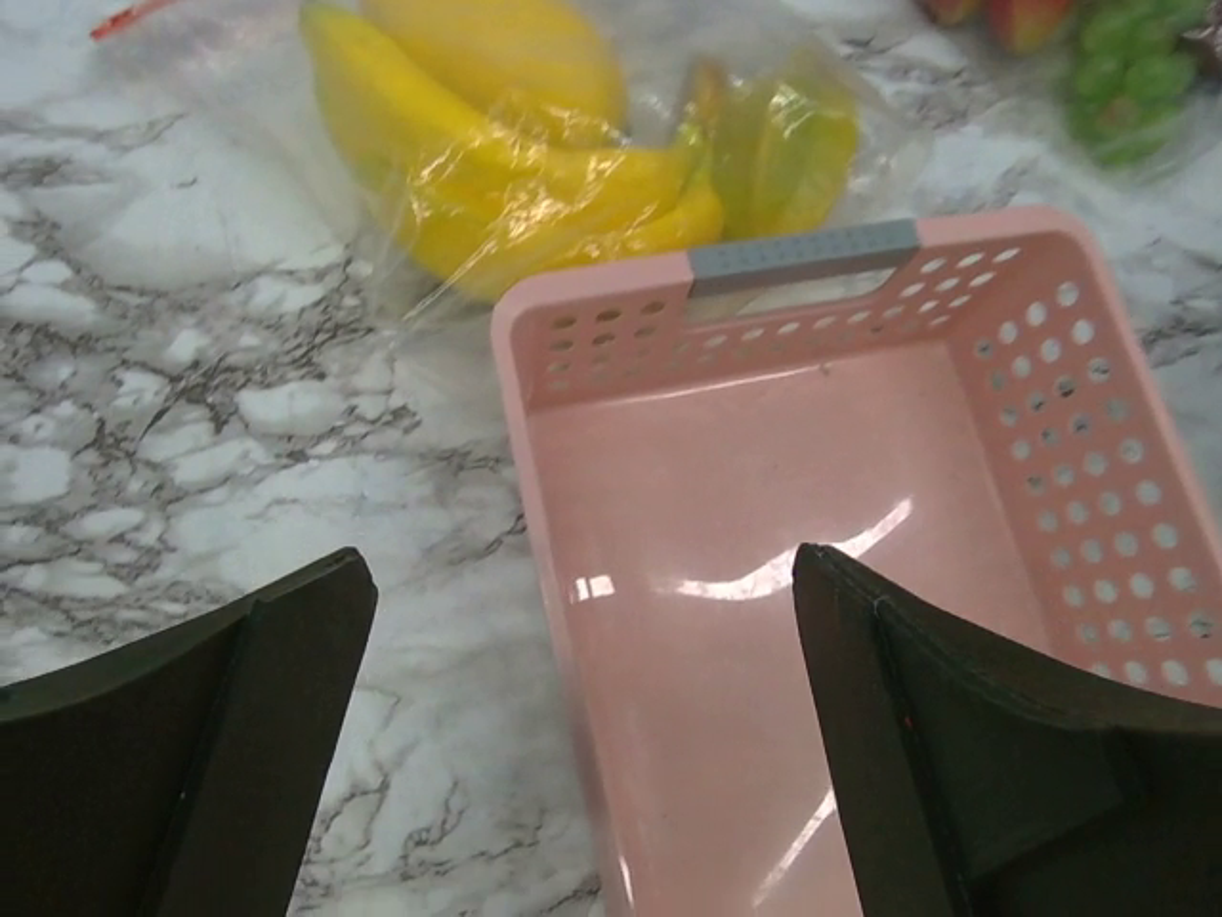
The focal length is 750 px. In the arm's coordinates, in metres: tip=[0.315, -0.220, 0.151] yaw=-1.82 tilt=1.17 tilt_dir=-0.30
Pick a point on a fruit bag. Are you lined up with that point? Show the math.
Fruit bag: at (489, 144)
Spot straight below the gripper: (563, 597)
Error right in the image ≈ -0.027 m
Error up in the image ≈ 0.150 m
Image right, in the arm's axes = (cos(yaw), sin(yaw)) = (cos(-1.82), sin(-1.82)) = (-0.247, -0.969)
Image up, in the arm's axes = (-sin(yaw), cos(yaw)) = (0.969, -0.247)
Move = error right × image right + error up × image up = -0.027 × (-0.247, -0.969) + 0.150 × (0.969, -0.247) = (0.152, -0.011) m
Goal = tip + move = (0.315, -0.220) + (0.152, -0.011) = (0.467, -0.231) m
Distance to move = √(0.152² + (-0.011)²) = 0.152 m
Lined up (within 0.02 m)? 0.152 ≥ 0.02, so no
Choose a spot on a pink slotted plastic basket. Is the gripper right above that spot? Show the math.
Pink slotted plastic basket: at (957, 425)
Spot straight below the gripper: (563, 597)
Error right in the image ≈ 0.175 m
Error up in the image ≈ 0.086 m
Image right, in the arm's axes = (cos(yaw), sin(yaw)) = (cos(-1.82), sin(-1.82)) = (-0.247, -0.969)
Image up, in the arm's axes = (-sin(yaw), cos(yaw)) = (0.969, -0.247)
Move = error right × image right + error up × image up = 0.175 × (-0.247, -0.969) + 0.086 × (0.969, -0.247) = (0.040, -0.191) m
Goal = tip + move = (0.315, -0.220) + (0.040, -0.191) = (0.355, -0.411) m
Distance to move = √(0.040² + (-0.191)²) = 0.195 m
Lined up (within 0.02 m)? 0.195 ≥ 0.02, so no
